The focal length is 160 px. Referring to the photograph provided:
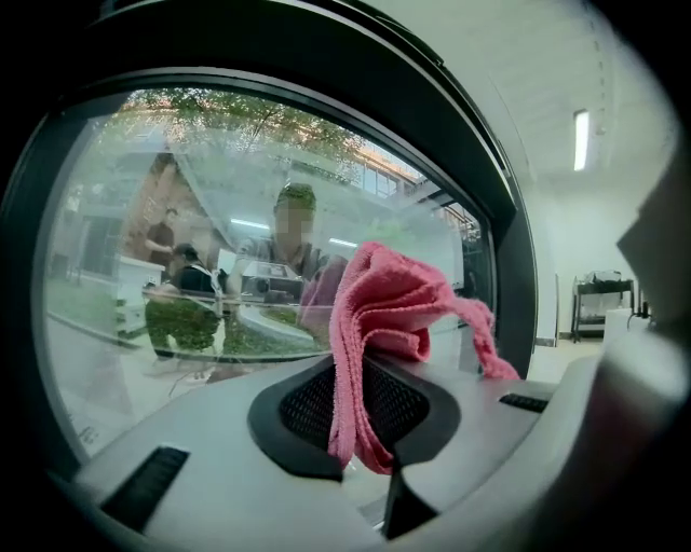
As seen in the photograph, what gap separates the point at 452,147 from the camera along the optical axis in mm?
169

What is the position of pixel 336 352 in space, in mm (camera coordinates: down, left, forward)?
(44, 6, 87)

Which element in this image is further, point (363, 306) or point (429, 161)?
point (429, 161)

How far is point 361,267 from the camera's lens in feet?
0.34

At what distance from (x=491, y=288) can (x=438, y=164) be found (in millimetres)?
316

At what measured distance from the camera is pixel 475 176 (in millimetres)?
212

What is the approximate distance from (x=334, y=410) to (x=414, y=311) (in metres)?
0.08

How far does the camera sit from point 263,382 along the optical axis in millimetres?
61

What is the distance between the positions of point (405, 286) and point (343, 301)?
0.04 m

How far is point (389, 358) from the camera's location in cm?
8.5

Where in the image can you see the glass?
[162,217]

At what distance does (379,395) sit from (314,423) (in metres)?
0.04

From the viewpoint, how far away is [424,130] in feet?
0.51

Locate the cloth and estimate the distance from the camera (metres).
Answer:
(380, 323), 0.095 metres

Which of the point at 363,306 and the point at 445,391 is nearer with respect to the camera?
the point at 445,391

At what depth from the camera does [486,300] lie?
1.050 feet

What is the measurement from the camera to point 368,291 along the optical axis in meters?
0.10

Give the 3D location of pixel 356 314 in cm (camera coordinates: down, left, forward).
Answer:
(2.4, -0.6, 9.5)
